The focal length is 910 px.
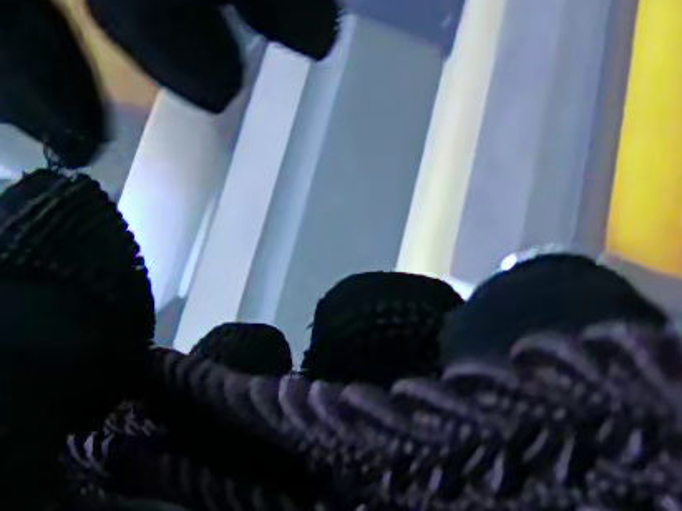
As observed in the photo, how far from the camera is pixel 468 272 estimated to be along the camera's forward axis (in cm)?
49.8

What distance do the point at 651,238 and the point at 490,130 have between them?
0.379 feet

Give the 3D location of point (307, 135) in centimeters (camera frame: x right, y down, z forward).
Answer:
(-1.7, -6.4, 51.2)

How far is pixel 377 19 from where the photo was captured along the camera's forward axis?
551 mm

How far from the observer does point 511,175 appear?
1.734 feet

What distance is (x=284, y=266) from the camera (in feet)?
1.567

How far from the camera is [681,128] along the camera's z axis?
1.875 ft

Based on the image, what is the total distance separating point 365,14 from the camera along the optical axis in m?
0.550

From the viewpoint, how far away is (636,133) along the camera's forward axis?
0.561 m

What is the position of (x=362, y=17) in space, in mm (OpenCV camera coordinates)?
(14, -137, 549)

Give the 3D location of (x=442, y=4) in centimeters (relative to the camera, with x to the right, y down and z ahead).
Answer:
(6.2, -14.9, 56.5)

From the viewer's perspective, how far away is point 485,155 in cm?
53.0

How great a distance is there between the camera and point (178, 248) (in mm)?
471
